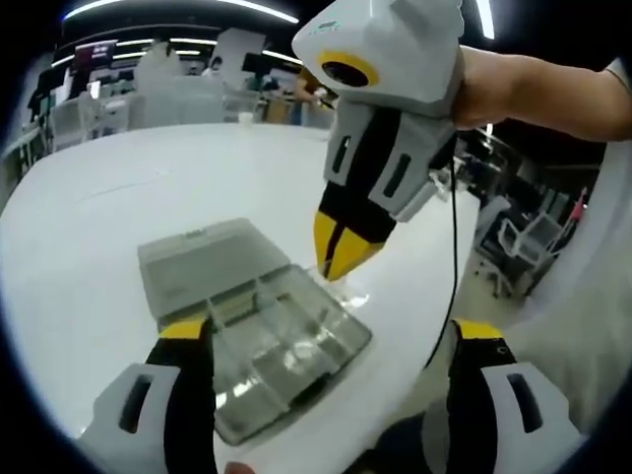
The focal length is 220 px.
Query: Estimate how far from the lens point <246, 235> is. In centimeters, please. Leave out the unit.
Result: 29.4
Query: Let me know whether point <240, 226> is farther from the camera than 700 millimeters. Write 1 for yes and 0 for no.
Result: 0
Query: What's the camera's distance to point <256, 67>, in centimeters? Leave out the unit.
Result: 301.4
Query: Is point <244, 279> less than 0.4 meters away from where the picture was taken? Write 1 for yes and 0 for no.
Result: 1
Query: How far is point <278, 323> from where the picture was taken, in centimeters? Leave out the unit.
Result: 22.1
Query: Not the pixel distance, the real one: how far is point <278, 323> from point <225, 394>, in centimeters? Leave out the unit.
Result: 10.1
